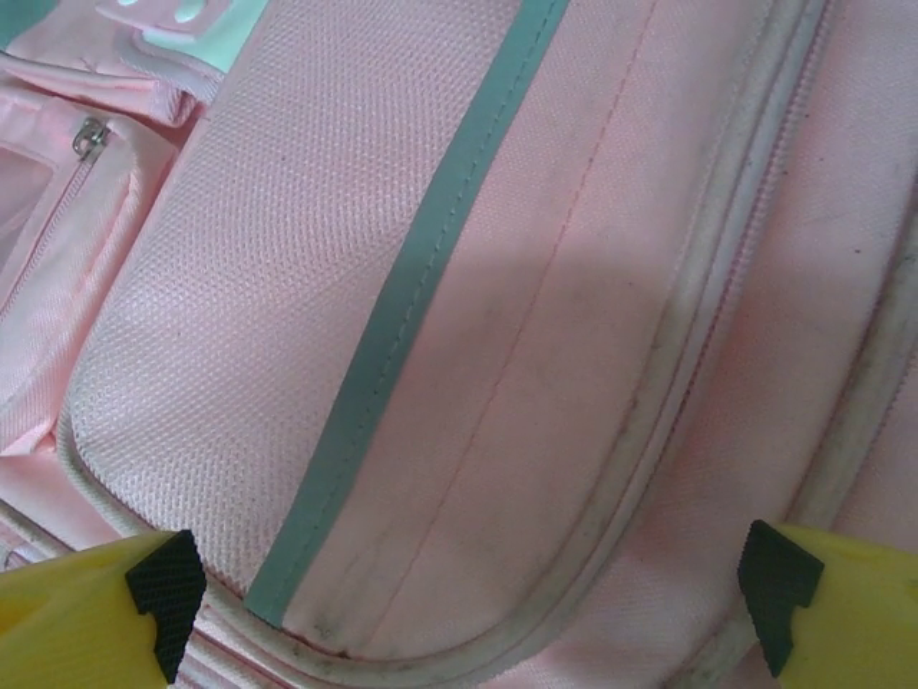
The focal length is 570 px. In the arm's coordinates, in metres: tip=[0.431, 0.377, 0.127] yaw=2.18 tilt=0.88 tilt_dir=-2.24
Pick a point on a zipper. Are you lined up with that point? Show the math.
Zipper: at (91, 139)
Spot straight below the gripper: (498, 560)
Gap right in the image: about -0.127 m
Gap up in the image: about 0.128 m
Image right, in the arm's axes = (cos(yaw), sin(yaw)) = (cos(2.18), sin(2.18)) = (-0.572, 0.820)
Image up, in the arm's axes = (-sin(yaw), cos(yaw)) = (-0.820, -0.572)
Move = gap right * image right + gap up * image up = -0.127 * (-0.572, 0.820) + 0.128 * (-0.820, -0.572) = (-0.032, -0.177) m
New position = tip + move = (0.431, 0.377) + (-0.032, -0.177) = (0.399, 0.200) m
Length of the move = sqrt((-0.032)^2 + (-0.177)^2) = 0.180 m
Lined up (within 0.02 m)? 0.180 >= 0.02, so no
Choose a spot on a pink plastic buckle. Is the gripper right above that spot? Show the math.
Pink plastic buckle: at (180, 22)
Spot straight below the gripper: (498, 560)
Gap right in the image: about -0.106 m
Gap up in the image: about 0.178 m
Image right, in the arm's axes = (cos(yaw), sin(yaw)) = (cos(2.18), sin(2.18)) = (-0.572, 0.820)
Image up, in the arm's axes = (-sin(yaw), cos(yaw)) = (-0.820, -0.572)
Move = gap right * image right + gap up * image up = -0.106 * (-0.572, 0.820) + 0.178 * (-0.820, -0.572) = (-0.085, -0.189) m
New position = tip + move = (0.431, 0.377) + (-0.085, -0.189) = (0.346, 0.188) m
Length of the move = sqrt((-0.085)^2 + (-0.189)^2) = 0.207 m
Lined up (within 0.02 m)? 0.207 >= 0.02, so no
